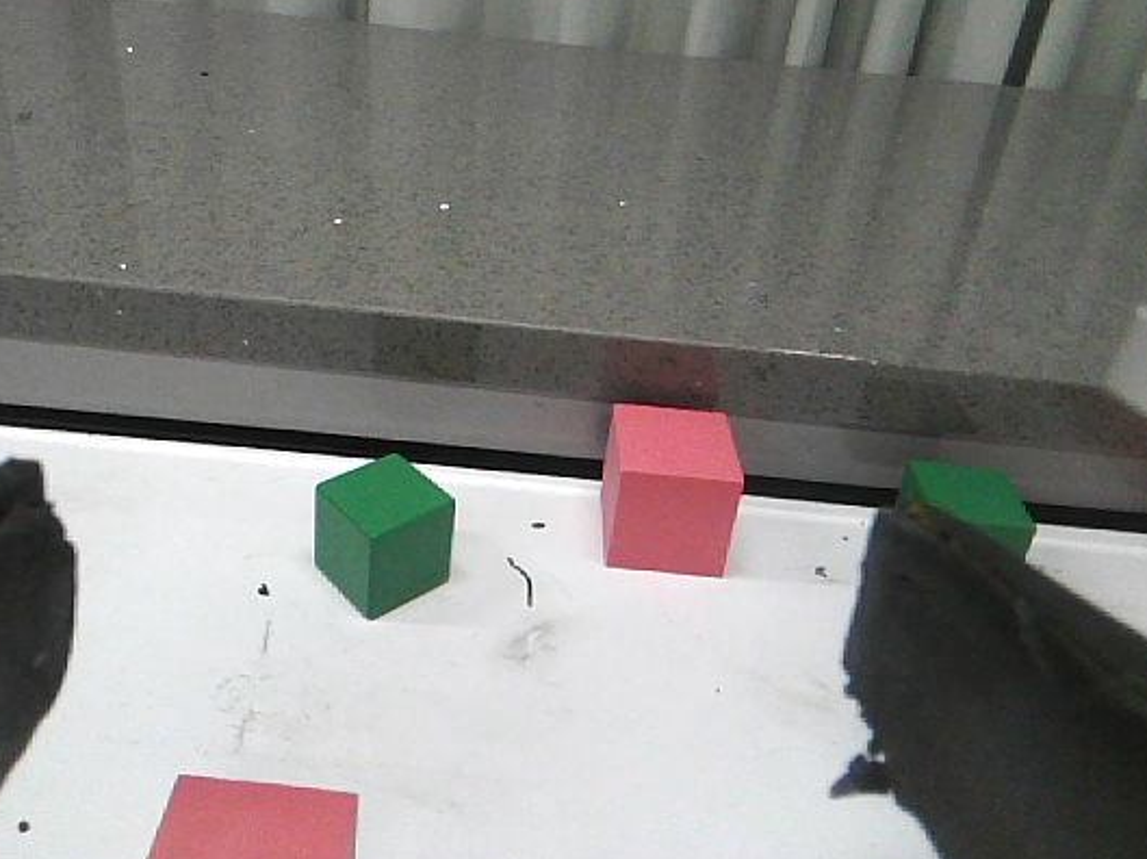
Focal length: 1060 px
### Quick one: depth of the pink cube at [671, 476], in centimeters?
50.6 cm

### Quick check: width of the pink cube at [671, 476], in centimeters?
6.6 cm

